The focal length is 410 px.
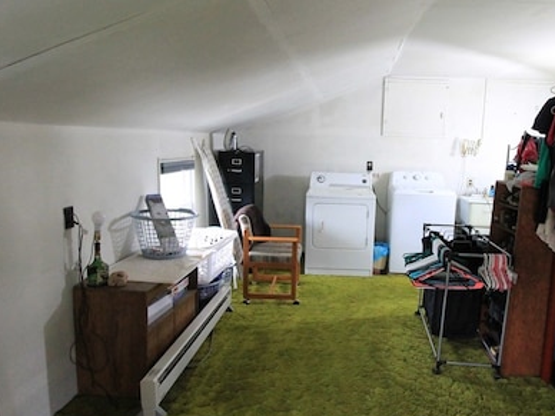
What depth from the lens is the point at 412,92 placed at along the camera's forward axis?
453 cm

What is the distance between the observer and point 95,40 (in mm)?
1156

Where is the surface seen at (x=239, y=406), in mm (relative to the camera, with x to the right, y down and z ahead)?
(-187, 1057, 2194)

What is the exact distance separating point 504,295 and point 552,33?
184cm

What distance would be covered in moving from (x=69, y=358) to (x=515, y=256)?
2528mm

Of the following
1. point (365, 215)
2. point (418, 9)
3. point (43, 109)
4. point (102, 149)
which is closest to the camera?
point (43, 109)

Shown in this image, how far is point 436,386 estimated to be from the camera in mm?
2269

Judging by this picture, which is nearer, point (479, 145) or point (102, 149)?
point (102, 149)

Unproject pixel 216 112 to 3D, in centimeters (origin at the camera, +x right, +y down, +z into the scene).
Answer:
(-42, -69, 304)

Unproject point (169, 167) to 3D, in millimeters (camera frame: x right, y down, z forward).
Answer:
(-835, -319, 3412)

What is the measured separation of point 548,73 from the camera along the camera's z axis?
13.4 feet

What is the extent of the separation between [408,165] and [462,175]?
2.15 ft

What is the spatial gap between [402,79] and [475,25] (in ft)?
6.67

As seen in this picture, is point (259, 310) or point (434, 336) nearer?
point (434, 336)

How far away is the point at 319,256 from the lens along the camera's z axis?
424cm

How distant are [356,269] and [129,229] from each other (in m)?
2.32

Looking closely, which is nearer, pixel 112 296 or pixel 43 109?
pixel 43 109

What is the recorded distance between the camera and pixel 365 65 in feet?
10.7

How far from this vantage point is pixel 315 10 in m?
1.49

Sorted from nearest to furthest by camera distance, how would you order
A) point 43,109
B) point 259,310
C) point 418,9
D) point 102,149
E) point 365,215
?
1. point 43,109
2. point 418,9
3. point 102,149
4. point 259,310
5. point 365,215

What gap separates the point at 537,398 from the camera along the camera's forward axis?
6.93 feet

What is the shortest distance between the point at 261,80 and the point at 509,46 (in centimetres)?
210

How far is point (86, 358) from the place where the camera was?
7.60 feet
